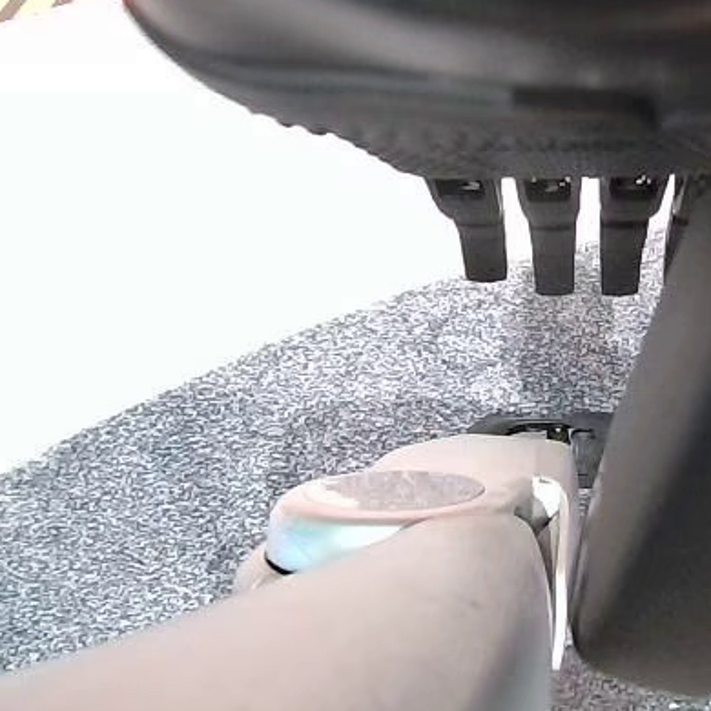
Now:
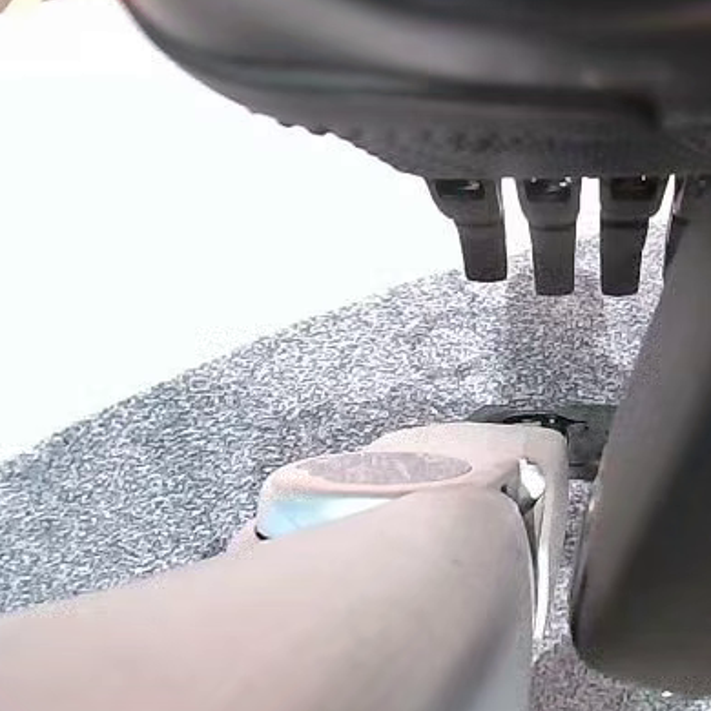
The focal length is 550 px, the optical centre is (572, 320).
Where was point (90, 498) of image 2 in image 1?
[97, 506]
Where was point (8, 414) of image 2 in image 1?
[16, 421]
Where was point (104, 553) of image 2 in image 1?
[112, 560]
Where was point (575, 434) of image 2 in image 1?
[581, 443]
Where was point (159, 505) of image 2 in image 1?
[166, 513]
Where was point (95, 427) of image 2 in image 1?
[103, 434]
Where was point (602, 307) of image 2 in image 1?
[609, 313]
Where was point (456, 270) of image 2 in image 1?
[460, 274]
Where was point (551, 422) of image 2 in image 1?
[557, 431]
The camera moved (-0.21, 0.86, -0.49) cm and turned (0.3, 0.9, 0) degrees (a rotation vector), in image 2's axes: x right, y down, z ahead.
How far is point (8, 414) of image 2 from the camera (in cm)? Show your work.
Same point in image 1: (16, 421)
Lens distortion: small
Without the rotation = (16, 421) rotated by (-0.3, -0.9, 0) degrees = (-2, 426)
Disparity in y = 426 - 414 = 12 px
Pixels from centre = 426 - 320 = 106 px
Depth = (focal length * move down - pixels from centre * move ahead) / disparity = (550 * 0.86 - 106 * (-0.49)) / 12 = (473 - (-51.94)) / 12 = 524.94 / 12 = 43.7 cm
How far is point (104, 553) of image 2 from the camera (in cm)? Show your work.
Same point in image 1: (112, 560)
Lens distortion: small
Without the rotation = (112, 560) rotated by (-0.3, -0.9, 0) degrees = (96, 567)
Disparity in y = 567 - 553 = 14 px
Pixels from centre = 567 - 320 = 247 px
Depth = (focal length * move down - pixels from centre * move ahead) / disparity = (550 * 0.86 - 247 * (-0.49)) / 14 = (473 - (-121.03)) / 14 = 594.03 / 14 = 42.4 cm
